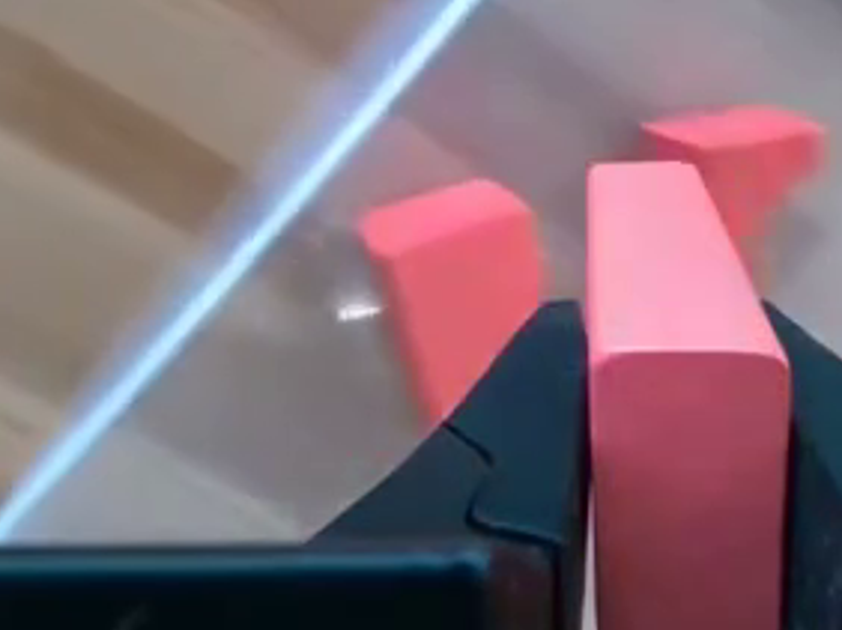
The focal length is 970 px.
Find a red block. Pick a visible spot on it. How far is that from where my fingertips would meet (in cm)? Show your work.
Where the fingertips would meet: at (647, 343), depth ~ 10.9 cm
Red block: at (685, 383), depth ~ 7.6 cm
Forward = object depth - fingertip depth = 7.6 - 10.9 = -3.3 cm
Right of the fingertips ~ 0.0 cm
Down from the fingertips ~ -0.2 cm
Total distance = sqrt(forward**2 + right**2 + down**2) = sqrt((-3.3)**2 + 0.0**2 + (-0.2)**2) = 3.3 cm
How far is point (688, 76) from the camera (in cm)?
23.1
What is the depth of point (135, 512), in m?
0.211
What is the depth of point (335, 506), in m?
0.226
